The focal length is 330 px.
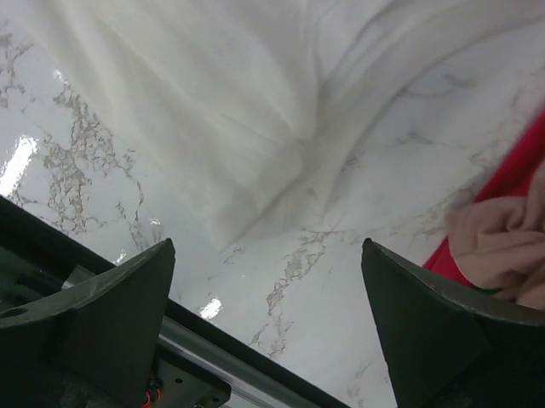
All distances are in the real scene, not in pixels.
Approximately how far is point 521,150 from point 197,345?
0.272 meters

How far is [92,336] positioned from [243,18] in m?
0.149

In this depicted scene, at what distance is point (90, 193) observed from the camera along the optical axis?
0.211 metres

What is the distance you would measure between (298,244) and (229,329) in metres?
0.100

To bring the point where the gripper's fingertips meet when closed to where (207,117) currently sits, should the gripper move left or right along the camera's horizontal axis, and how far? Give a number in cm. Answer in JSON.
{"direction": "left", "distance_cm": 3.3}

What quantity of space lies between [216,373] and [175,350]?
0.147 feet

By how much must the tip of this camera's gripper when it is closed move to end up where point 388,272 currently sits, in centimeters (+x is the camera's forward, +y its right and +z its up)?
(-3.2, 4.4, -0.3)

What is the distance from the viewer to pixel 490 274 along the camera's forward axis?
178mm

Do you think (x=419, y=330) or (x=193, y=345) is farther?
(x=193, y=345)

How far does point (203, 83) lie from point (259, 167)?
2.20 inches

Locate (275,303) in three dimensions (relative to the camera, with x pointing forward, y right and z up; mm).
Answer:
(253, 3, -75)

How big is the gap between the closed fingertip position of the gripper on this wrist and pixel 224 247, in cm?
8.6

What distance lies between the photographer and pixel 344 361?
28.5 centimetres

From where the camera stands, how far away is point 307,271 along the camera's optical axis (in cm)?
23.7

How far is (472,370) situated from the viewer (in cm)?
6.9

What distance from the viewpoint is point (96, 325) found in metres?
0.084

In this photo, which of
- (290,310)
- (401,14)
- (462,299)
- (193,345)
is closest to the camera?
(462,299)

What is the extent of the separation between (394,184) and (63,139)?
0.653ft

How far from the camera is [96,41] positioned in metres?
0.166

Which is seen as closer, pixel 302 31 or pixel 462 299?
pixel 462 299

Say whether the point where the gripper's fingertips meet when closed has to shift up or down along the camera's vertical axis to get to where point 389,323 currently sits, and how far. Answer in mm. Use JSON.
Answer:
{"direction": "down", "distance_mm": 21}

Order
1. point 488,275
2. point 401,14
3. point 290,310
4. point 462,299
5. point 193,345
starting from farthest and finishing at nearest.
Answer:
point 193,345, point 290,310, point 488,275, point 401,14, point 462,299

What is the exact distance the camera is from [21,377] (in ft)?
0.198

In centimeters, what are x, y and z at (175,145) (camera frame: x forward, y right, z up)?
(19.3, -5.5, 3.4)

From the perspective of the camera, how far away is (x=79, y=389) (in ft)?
0.253

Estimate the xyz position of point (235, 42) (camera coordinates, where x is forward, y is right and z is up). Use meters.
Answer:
(0.166, -0.018, 0.081)

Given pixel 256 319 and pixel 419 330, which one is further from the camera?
pixel 256 319
